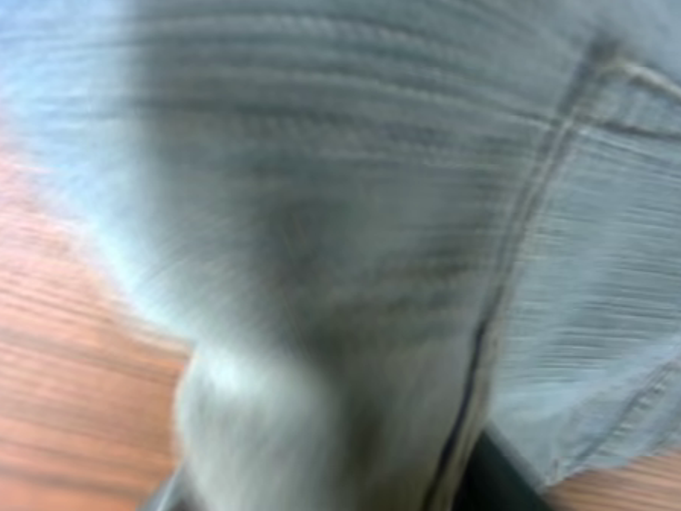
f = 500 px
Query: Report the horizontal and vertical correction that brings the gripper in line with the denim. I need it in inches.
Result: 1.2 in right / 0.4 in up.
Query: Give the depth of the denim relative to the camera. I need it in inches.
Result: 7.2 in.
